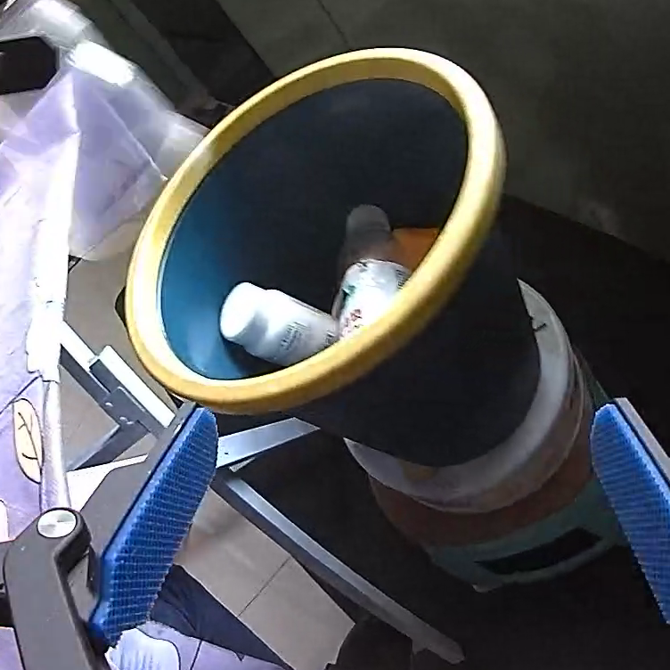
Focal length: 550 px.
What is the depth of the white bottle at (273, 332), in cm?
36.4
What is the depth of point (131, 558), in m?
0.069
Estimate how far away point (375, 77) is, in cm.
32.9
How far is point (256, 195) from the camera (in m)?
0.383
